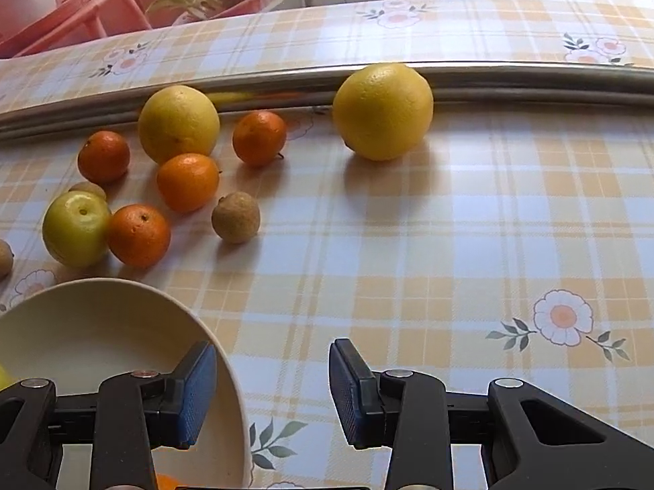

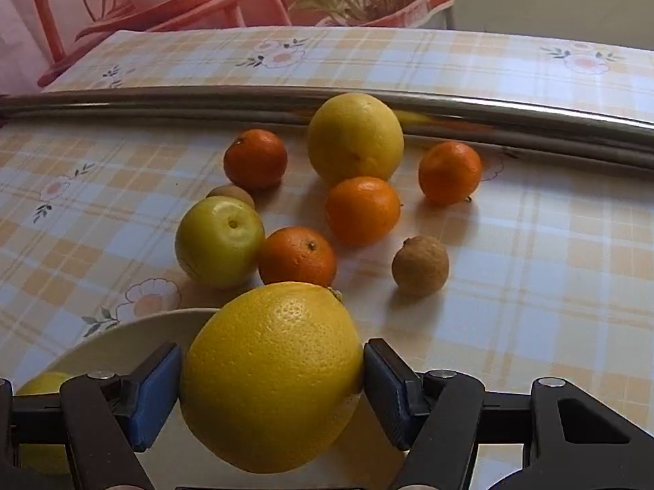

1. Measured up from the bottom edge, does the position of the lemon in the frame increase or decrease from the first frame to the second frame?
decrease
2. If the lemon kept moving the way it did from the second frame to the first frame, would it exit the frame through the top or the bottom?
the top
